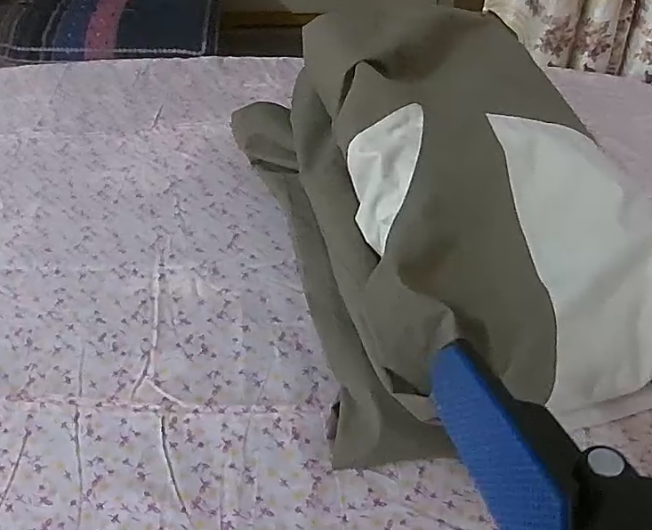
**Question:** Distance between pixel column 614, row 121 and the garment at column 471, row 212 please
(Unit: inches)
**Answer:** 16 inches

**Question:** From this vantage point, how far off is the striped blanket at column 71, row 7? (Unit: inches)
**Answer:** 50 inches

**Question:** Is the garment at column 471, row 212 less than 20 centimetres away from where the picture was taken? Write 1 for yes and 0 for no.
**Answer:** 0

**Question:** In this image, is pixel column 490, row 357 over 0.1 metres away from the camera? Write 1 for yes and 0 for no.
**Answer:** 1

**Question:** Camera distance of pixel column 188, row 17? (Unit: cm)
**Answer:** 131 centimetres

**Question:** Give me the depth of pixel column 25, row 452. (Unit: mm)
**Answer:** 248 millimetres

